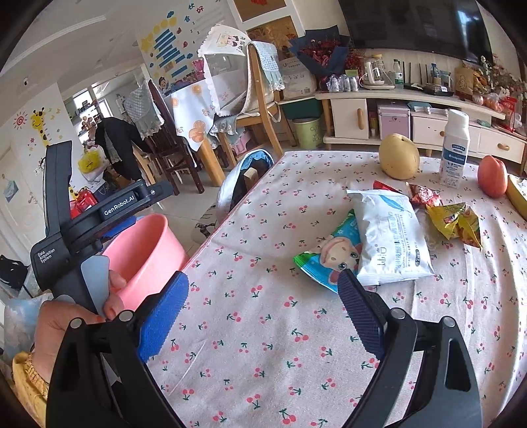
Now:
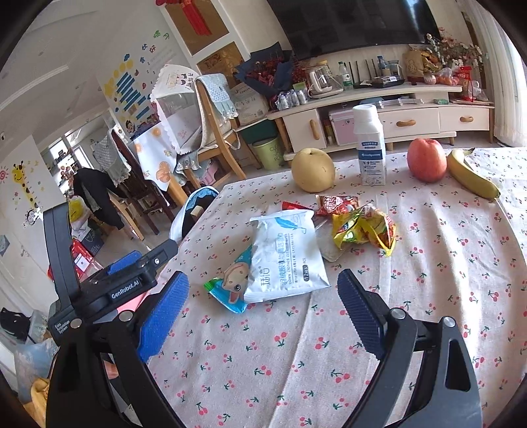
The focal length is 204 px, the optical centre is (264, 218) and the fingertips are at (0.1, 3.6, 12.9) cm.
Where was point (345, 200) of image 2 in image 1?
[434, 194]
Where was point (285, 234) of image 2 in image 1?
[395, 214]
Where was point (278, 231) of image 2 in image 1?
[388, 210]
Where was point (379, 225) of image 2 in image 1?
[473, 224]
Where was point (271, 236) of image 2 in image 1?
[382, 213]
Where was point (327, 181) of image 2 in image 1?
[414, 171]
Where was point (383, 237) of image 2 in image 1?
[477, 236]
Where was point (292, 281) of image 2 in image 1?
[406, 264]
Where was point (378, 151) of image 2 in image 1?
[463, 157]
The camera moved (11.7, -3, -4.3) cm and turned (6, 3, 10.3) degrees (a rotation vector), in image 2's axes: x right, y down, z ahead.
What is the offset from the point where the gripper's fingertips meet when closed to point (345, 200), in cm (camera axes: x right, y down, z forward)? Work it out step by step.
In image 1: (434, 194)
Lens distortion: too large to triangulate
Depth: about 28.9 cm
Right of the camera: about 12.1 cm
Down from the camera: about -2.6 cm
From the fingertips = (right, down, depth) - fingertips = (12.1, -2.6, 28.9) - (0.1, 3.6, 12.9) = (12.0, -6.2, 16.0) cm
If I closed now, would that point be between the fingertips? no
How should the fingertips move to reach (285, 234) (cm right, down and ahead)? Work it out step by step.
In image 1: (395, 214)
Lens distortion: too large to triangulate
Depth: about 25.7 cm
Right of the camera: about 2.5 cm
Down from the camera: about 2.1 cm
From the fingertips = (right, down, depth) - fingertips = (2.5, 2.1, 25.7) - (0.1, 3.6, 12.9) = (2.4, -1.5, 12.8) cm
If I closed now, would that point be between the fingertips? no
